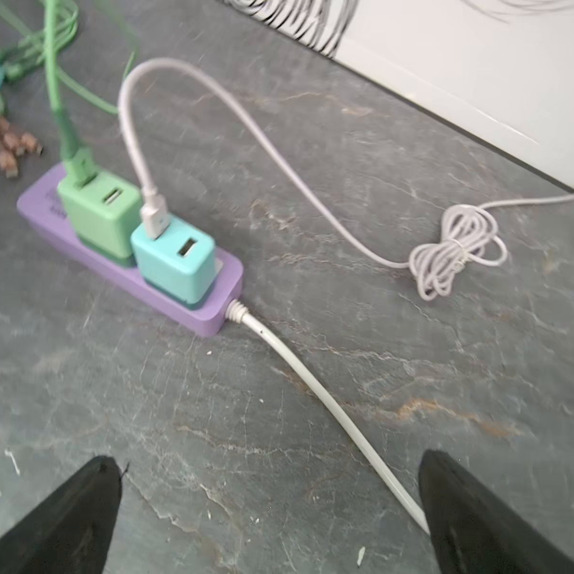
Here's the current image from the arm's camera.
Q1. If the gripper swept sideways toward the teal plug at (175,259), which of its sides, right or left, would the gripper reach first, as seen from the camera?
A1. Right

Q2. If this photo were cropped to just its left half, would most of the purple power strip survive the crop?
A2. Yes

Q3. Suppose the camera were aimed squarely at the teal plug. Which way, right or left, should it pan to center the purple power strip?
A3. Left

